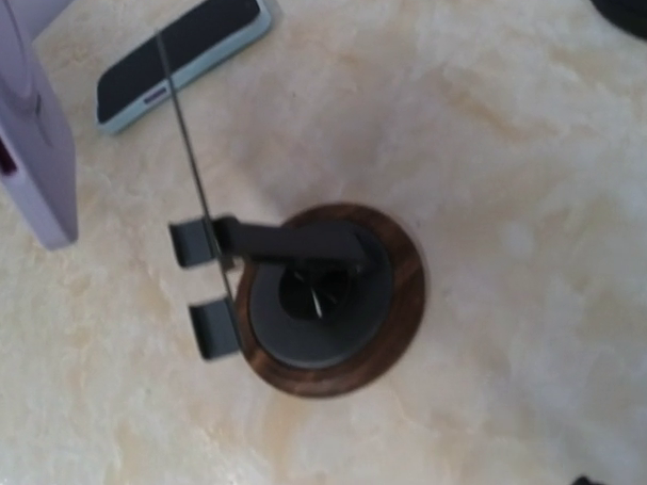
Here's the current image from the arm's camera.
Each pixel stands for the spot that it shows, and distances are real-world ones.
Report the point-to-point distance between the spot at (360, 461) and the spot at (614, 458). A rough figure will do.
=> about 10 cm
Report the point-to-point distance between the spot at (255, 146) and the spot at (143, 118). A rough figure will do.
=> about 12 cm
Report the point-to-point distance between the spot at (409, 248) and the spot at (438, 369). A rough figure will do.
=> about 5 cm
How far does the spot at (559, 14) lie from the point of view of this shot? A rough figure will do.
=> about 26 cm
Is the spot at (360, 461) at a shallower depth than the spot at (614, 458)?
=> no
